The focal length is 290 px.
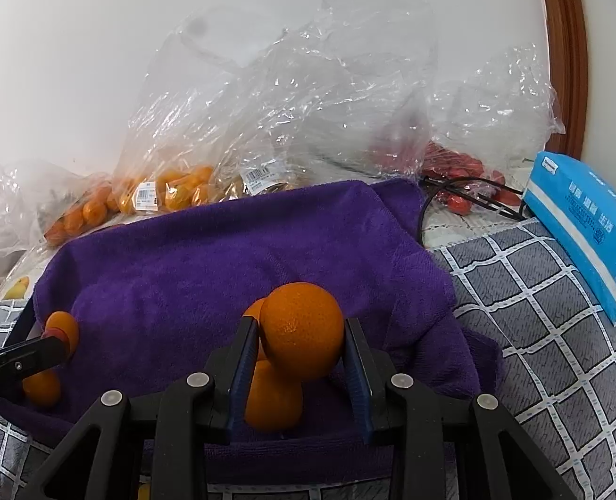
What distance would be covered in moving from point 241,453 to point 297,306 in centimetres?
6.3

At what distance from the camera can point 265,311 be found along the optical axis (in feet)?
0.356

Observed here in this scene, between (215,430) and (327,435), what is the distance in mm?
51

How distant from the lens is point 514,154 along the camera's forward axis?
29.3cm

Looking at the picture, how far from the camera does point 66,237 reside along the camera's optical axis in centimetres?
32.7

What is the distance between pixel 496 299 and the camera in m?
0.165

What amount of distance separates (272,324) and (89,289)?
237mm

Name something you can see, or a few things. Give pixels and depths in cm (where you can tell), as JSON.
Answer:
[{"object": "checked cloth", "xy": [544, 355]}, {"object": "orange", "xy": [301, 337], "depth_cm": 9.9}]

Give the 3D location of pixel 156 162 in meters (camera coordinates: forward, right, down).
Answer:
(0.324, -0.192, -0.112)

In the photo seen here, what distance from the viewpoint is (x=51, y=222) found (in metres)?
0.288

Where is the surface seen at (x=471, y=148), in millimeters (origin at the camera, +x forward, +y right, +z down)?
(287, 192, -119)

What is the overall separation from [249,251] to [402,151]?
169 mm

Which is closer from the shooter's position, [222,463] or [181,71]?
[222,463]

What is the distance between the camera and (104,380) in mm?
147

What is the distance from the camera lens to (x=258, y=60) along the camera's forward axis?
0.301m

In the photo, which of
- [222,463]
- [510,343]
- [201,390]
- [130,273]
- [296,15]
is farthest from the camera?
[296,15]

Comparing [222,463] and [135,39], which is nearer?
[222,463]

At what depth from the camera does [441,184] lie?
0.835ft
